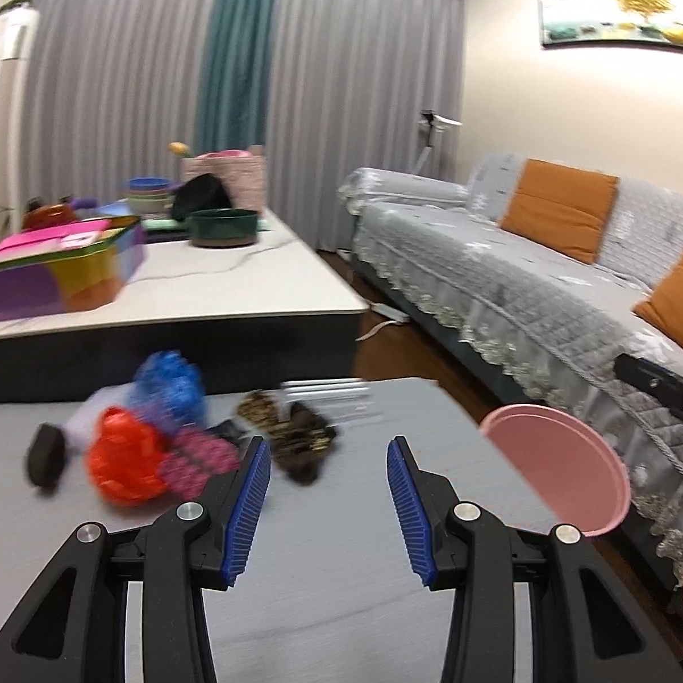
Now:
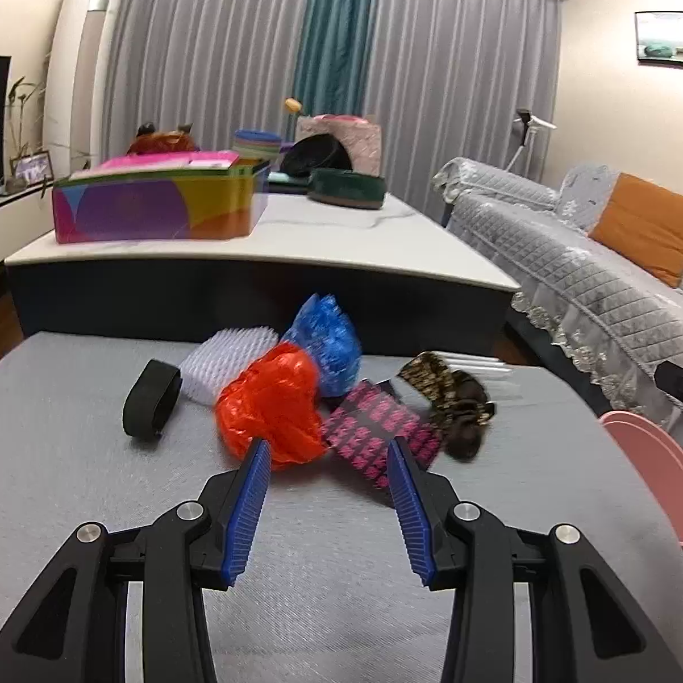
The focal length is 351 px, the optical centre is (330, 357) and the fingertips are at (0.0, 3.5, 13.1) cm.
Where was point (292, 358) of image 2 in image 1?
[118, 417]
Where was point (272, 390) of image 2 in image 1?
[109, 444]
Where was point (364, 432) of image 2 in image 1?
[191, 469]
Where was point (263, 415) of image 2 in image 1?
[111, 463]
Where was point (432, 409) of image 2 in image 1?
[271, 440]
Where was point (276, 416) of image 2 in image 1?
[118, 463]
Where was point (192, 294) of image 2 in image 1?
[73, 360]
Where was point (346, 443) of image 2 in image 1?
[177, 480]
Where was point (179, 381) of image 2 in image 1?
[62, 439]
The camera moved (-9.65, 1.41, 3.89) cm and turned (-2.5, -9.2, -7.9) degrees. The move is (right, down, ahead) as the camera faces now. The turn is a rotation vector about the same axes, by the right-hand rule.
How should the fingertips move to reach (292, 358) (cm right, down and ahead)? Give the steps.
In image 1: (118, 417)
Lens distortion: too large to triangulate
Estimated depth: about 19.4 cm
Right of the camera = (x - centre x) * depth / focal length = (292 - 330) * 19.4 / 351 = -2.1 cm
Down from the camera = (y - centre y) * depth / focal length = (358 - 357) * 19.4 / 351 = 0.1 cm
Offset = (right, down, depth) - fingertips = (-2.1, 0.1, 19.4) - (0.0, 3.5, 13.1) = (-2.1, -3.4, 6.3) cm
Between the fingers? no
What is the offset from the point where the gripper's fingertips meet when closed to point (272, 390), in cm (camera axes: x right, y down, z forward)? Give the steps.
In image 1: (109, 444)
Lens distortion: too large to triangulate
Estimated depth: about 19.4 cm
Right of the camera = (x - centre x) * depth / focal length = (272 - 330) * 19.4 / 351 = -3.2 cm
Down from the camera = (y - centre y) * depth / focal length = (390 - 357) * 19.4 / 351 = 1.8 cm
Offset = (right, down, depth) - fingertips = (-3.2, 1.8, 19.4) - (0.0, 3.5, 13.1) = (-3.2, -1.7, 6.3) cm
Between the fingers? no
